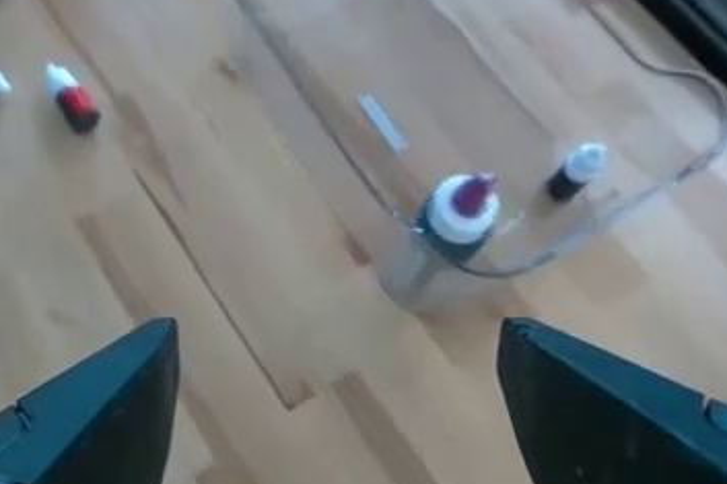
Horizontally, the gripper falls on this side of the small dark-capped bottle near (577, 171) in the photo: left
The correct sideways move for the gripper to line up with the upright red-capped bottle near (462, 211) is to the right.
